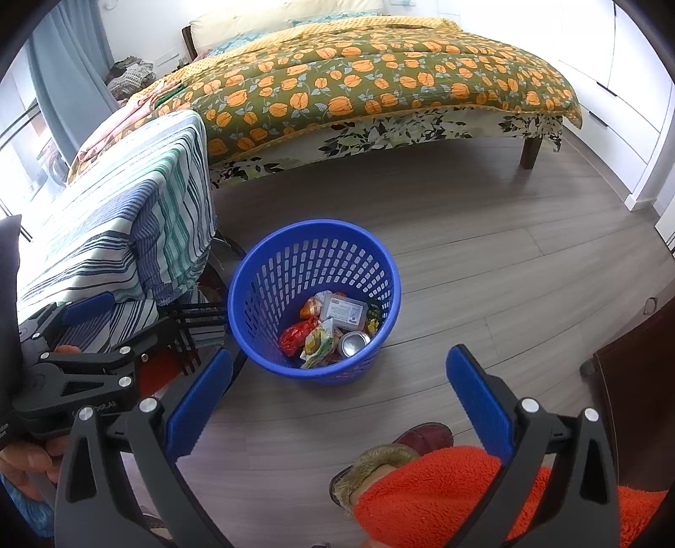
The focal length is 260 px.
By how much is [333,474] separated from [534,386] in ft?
1.626

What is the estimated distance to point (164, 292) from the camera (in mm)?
331

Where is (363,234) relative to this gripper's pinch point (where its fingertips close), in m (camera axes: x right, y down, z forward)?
(0.039, -0.105, 0.267)

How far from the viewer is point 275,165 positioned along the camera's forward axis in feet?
2.216

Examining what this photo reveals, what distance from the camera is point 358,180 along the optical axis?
0.852 m

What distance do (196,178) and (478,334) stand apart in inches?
25.40

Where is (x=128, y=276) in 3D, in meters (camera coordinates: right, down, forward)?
(-0.252, -0.003, 0.237)

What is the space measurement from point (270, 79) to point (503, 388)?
0.659 metres

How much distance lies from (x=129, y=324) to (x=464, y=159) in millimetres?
1120

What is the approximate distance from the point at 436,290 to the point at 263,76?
2.205 feet

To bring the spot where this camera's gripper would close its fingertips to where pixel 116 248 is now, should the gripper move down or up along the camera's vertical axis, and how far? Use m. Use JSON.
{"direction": "up", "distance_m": 0.069}

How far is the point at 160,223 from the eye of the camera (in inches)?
10.99

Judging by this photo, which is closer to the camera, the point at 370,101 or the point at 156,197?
the point at 156,197

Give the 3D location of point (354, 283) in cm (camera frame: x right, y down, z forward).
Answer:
(3.5, 1.0, 53.4)

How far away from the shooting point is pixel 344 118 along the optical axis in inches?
19.44

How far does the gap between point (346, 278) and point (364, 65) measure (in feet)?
1.636

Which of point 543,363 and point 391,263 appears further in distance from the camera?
point 543,363

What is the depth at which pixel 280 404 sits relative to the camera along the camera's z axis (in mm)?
528

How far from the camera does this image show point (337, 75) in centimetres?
44.8

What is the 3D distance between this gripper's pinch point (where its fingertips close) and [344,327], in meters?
0.382

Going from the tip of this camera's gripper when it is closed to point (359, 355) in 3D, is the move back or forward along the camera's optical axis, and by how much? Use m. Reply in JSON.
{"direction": "forward", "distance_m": 0.171}

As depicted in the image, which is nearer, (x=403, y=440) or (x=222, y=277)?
(x=403, y=440)

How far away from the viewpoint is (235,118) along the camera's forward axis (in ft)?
1.530

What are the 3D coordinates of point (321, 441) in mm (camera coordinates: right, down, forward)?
(-35, 347, 475)

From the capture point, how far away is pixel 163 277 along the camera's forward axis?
316 mm

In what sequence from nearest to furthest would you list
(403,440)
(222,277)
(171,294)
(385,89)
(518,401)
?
(518,401) → (171,294) → (403,440) → (385,89) → (222,277)

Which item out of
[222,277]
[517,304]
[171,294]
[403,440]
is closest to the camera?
[171,294]
